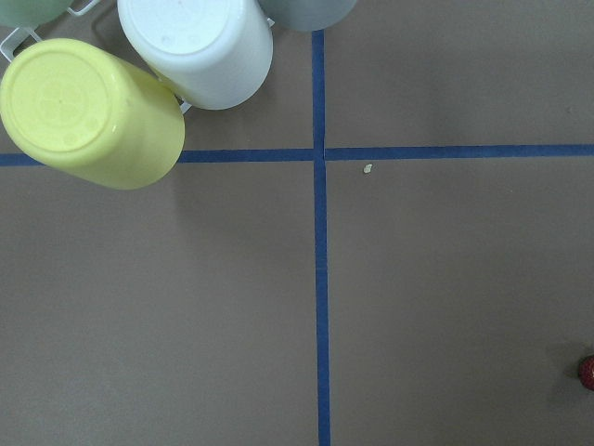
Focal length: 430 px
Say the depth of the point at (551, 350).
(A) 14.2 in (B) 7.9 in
(A)
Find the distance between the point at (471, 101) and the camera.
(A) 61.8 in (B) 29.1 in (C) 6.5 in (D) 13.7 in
(D)
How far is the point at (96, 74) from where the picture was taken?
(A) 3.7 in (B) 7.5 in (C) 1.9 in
(B)
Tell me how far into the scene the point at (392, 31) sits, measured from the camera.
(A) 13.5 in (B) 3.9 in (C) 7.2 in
(A)
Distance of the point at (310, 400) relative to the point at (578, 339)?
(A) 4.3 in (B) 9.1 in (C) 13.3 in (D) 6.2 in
(B)
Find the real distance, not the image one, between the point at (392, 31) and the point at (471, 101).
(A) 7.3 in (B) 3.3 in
(B)
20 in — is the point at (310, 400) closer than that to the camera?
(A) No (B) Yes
(B)
